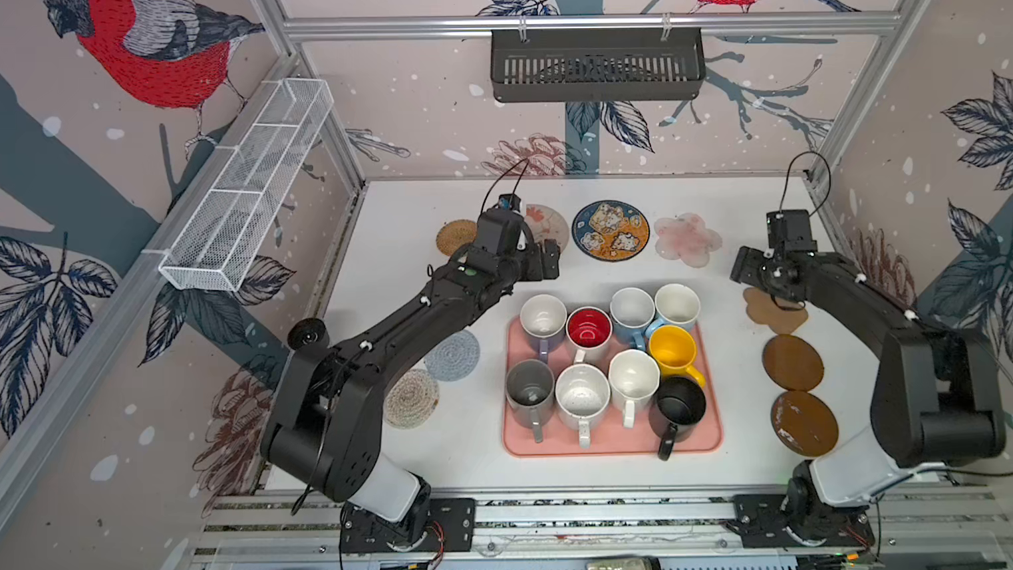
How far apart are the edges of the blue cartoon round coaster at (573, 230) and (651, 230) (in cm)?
18.3
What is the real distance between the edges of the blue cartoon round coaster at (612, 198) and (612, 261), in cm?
17.3
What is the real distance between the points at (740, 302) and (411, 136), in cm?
84.6
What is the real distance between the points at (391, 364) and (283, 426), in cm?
11.0
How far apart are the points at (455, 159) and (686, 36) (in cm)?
62.5
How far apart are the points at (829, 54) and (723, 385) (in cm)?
71.3
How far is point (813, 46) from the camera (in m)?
0.999
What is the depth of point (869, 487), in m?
0.569
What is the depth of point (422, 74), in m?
1.064
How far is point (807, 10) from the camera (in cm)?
95.0
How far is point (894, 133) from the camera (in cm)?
97.7
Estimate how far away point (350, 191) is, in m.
1.264
